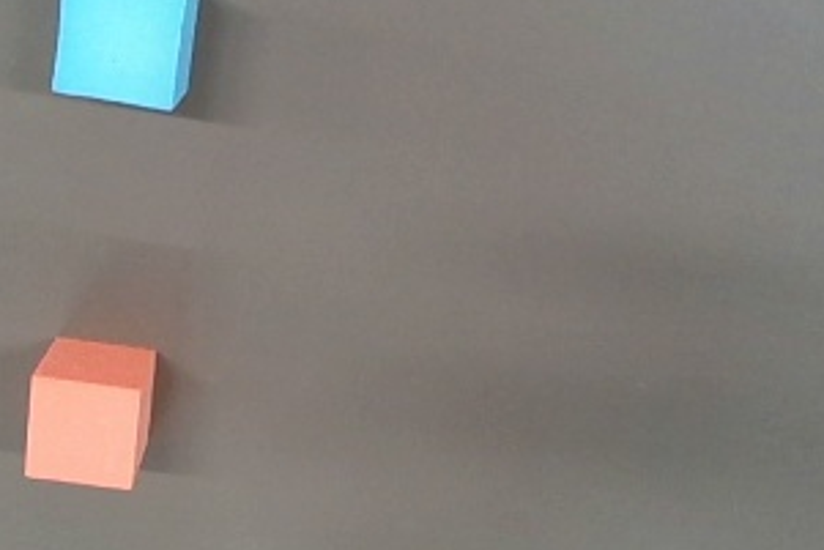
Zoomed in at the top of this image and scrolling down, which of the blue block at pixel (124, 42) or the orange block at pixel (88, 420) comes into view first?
The blue block.
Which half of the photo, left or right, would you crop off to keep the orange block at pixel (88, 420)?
Right.
